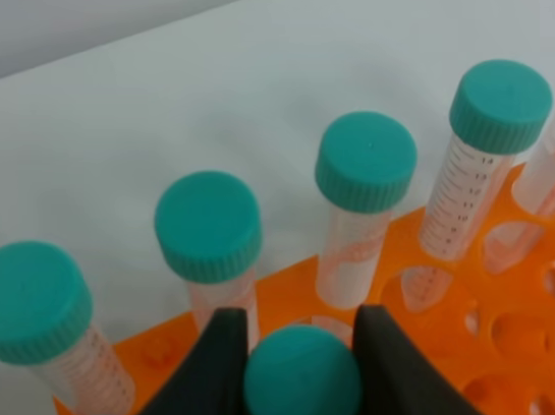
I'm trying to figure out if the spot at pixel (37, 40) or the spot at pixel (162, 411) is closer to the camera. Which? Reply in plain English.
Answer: The spot at pixel (162, 411), I think.
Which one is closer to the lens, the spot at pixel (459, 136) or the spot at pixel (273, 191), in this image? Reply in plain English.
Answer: It's the spot at pixel (459, 136).
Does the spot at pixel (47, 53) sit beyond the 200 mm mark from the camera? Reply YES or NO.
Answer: YES
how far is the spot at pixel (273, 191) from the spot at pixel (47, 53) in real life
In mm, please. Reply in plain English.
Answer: Close to 164 mm.
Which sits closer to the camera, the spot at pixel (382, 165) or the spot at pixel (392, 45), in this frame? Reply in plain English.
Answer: Closer: the spot at pixel (382, 165)
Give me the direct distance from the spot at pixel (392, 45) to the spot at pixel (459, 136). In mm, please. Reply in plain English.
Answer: The distance is about 196 mm.
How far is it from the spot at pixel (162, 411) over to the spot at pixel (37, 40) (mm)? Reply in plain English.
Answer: Straight line: 306 mm.
